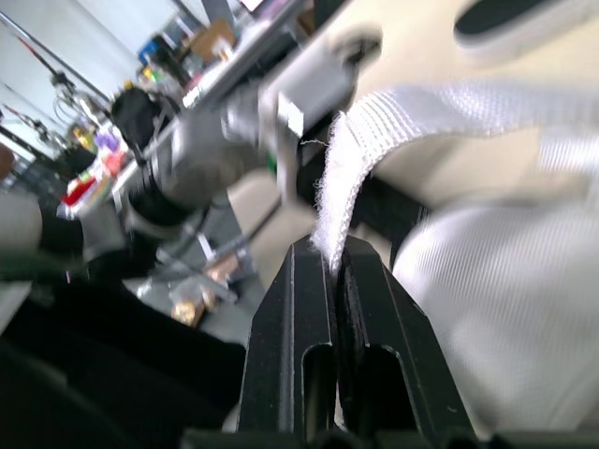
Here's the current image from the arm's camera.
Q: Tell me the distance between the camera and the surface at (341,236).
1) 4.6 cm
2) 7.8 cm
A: 2
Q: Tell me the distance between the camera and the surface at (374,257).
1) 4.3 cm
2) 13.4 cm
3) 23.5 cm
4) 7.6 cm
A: 4
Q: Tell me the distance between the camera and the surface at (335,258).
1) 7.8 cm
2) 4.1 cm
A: 1
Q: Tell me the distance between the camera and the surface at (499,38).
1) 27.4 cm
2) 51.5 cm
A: 1
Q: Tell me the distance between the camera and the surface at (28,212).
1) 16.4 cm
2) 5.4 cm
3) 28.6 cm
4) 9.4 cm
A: 3
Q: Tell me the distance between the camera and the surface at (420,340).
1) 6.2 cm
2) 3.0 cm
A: 1
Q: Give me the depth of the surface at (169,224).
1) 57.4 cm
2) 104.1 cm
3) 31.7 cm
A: 3
